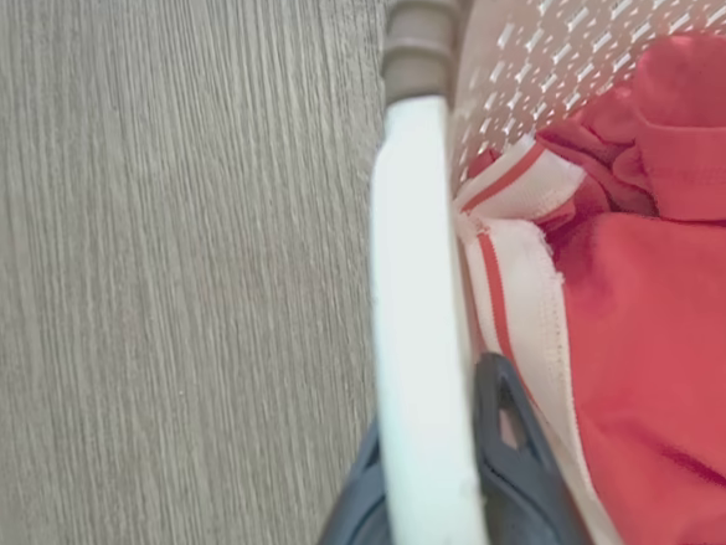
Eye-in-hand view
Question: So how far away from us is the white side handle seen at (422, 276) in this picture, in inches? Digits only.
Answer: 2.9

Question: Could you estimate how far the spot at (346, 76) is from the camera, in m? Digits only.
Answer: 0.248

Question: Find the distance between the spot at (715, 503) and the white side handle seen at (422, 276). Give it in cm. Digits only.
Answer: 13.6

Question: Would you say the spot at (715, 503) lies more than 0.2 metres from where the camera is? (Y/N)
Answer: N

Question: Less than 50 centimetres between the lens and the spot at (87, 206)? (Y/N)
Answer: Y

